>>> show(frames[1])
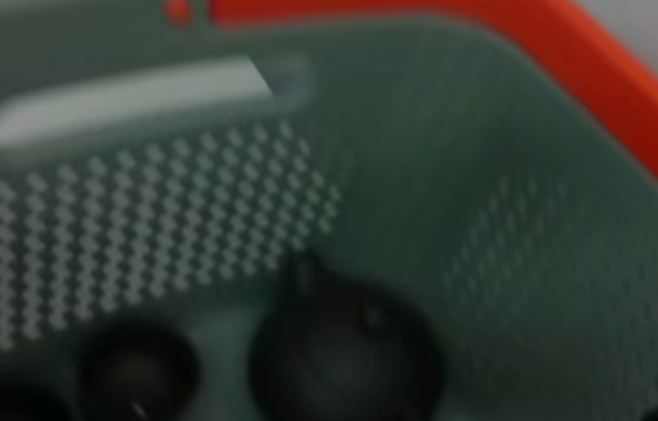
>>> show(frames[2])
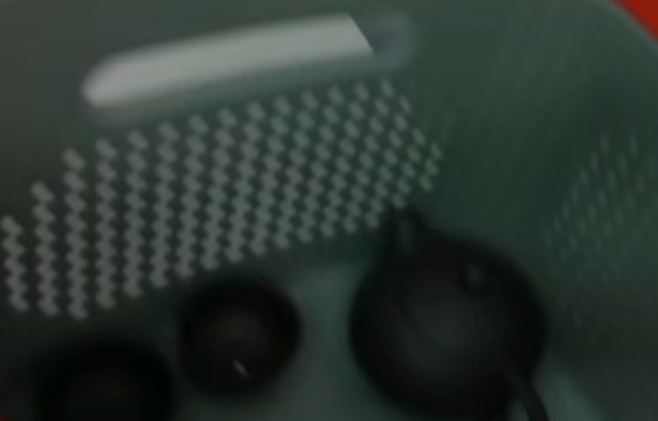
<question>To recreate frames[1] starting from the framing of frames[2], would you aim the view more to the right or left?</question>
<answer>right</answer>
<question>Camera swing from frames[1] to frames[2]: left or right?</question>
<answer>left</answer>
